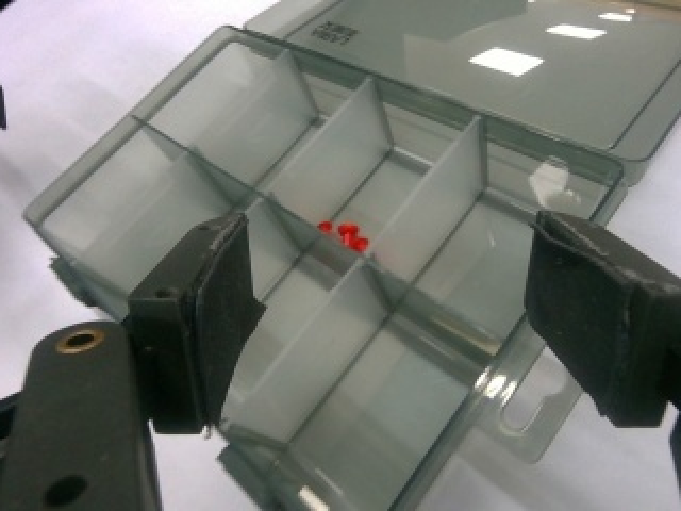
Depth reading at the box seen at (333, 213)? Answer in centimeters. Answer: I'd say 20.1 centimeters.
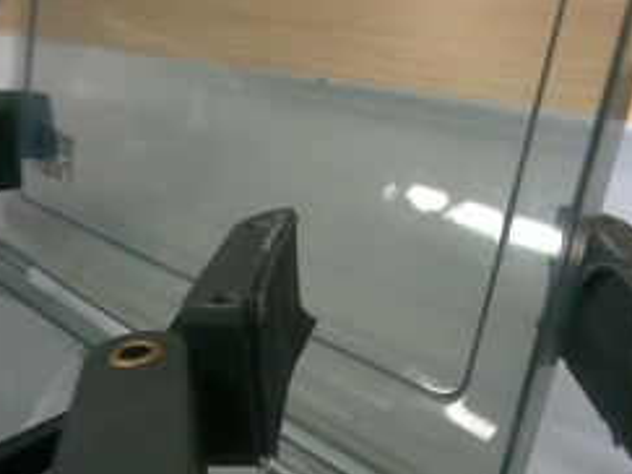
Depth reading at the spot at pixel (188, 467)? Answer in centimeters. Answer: I'd say 5.6 centimeters.
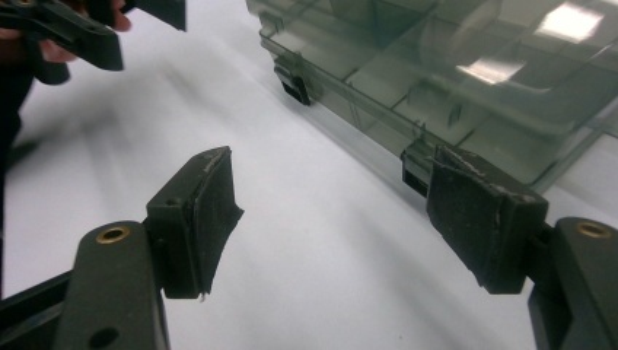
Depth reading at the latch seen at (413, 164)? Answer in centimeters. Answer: I'd say 14.5 centimeters.
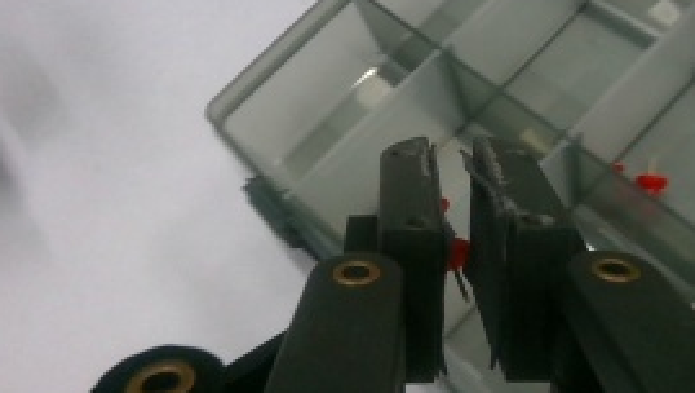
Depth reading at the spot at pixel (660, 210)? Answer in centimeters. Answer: I'd say 12.4 centimeters.
